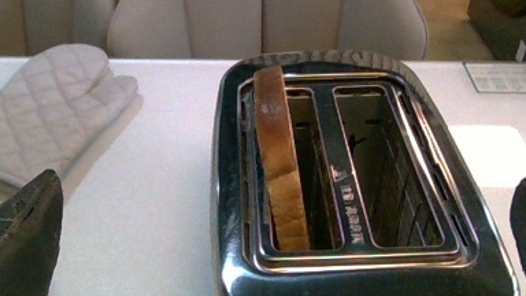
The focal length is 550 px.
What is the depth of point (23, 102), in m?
0.650
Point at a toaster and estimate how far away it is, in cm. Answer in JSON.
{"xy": [365, 285], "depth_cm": 26.0}
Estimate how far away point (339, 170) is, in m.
0.327
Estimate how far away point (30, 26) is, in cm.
101.1
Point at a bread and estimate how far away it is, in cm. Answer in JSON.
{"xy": [280, 152], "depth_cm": 29.5}
